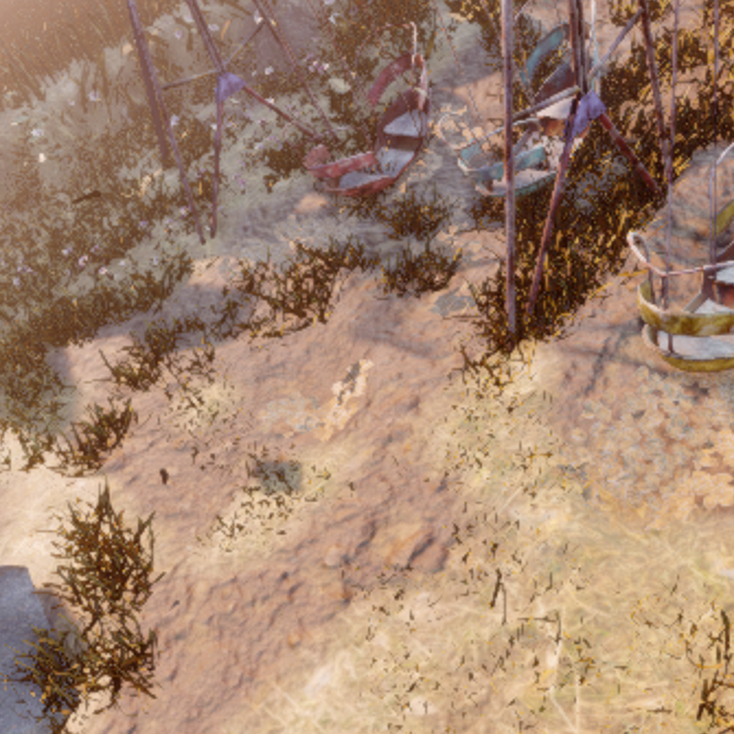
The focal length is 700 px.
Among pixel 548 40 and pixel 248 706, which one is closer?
pixel 248 706

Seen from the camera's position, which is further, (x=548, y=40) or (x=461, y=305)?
(x=548, y=40)

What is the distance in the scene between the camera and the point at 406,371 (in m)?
7.77

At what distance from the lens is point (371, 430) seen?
23.4ft

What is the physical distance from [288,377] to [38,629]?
13.3 feet

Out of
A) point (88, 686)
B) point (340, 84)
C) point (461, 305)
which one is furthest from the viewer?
point (340, 84)

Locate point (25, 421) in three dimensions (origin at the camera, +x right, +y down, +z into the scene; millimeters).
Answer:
(-4377, 766, 9126)

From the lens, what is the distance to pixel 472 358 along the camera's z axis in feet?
24.9

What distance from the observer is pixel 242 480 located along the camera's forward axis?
24.0 ft

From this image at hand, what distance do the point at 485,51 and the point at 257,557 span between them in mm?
9980

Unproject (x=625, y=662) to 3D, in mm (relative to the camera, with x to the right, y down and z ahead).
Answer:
(1794, 2047, 4518)

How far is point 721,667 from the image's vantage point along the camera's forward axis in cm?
408

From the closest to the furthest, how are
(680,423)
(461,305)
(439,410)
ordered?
1. (680,423)
2. (439,410)
3. (461,305)

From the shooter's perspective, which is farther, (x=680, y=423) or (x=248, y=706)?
(x=680, y=423)

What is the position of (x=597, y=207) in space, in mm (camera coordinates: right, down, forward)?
(2669, -1761, 8511)

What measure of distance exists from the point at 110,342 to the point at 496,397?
19.3ft

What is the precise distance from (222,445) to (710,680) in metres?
5.43

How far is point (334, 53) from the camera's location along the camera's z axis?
50.9 ft

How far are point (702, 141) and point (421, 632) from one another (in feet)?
23.1

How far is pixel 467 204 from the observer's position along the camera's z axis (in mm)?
10268

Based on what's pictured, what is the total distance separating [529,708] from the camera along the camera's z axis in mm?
4468

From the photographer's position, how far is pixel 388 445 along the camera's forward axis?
6.86 meters

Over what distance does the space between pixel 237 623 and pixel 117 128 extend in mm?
14327
